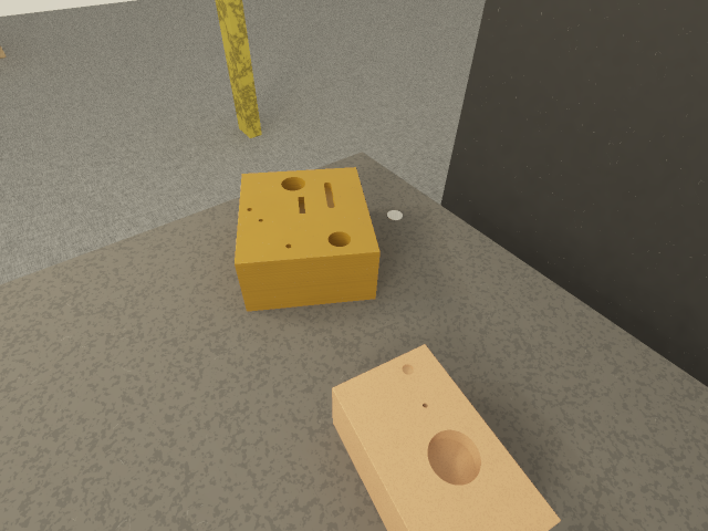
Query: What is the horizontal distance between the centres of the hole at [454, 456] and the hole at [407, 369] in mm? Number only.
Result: 77
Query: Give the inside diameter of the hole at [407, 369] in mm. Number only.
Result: 10
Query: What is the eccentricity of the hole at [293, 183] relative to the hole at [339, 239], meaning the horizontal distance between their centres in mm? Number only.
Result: 123
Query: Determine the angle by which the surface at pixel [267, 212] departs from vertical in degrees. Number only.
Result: 90
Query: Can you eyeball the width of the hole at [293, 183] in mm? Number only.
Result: 31
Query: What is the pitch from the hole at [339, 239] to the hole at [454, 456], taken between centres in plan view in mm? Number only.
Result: 243
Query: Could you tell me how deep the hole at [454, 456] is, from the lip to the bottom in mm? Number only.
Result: 16
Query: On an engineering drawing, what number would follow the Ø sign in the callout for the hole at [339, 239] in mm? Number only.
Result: 25
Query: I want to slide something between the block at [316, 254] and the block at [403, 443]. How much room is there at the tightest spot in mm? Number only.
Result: 115
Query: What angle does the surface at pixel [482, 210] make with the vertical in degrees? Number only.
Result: 0
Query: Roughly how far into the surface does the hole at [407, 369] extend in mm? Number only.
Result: 4
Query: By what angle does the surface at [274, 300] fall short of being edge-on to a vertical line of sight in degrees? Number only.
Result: 0
